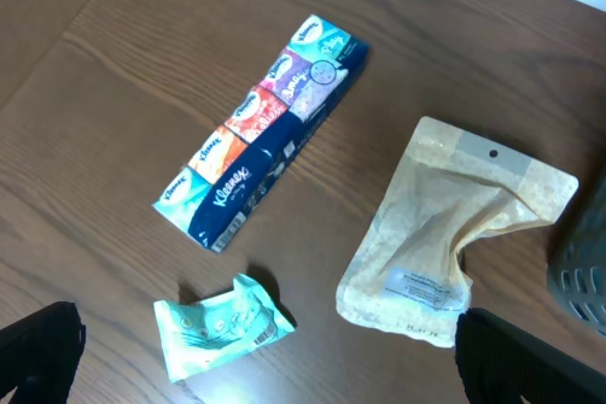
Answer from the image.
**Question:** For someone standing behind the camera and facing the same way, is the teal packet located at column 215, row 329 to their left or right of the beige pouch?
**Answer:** left

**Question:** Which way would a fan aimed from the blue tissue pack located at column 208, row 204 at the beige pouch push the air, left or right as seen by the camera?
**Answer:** right

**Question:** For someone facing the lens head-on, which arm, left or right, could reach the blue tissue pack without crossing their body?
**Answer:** right

